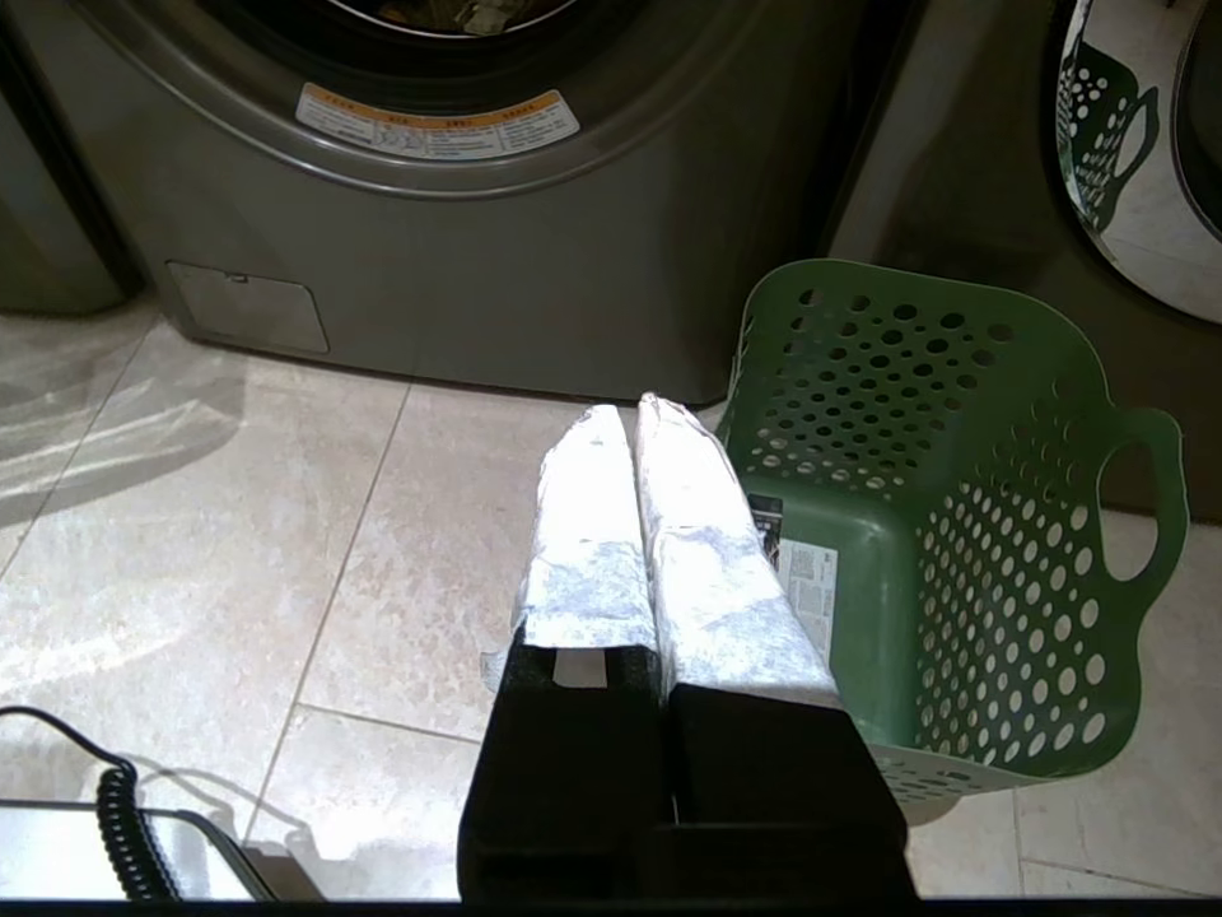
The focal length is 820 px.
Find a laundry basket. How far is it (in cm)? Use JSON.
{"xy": [923, 422], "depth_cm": 78.3}
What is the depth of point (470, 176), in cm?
71.6
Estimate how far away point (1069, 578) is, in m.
0.598
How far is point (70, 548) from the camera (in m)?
0.857
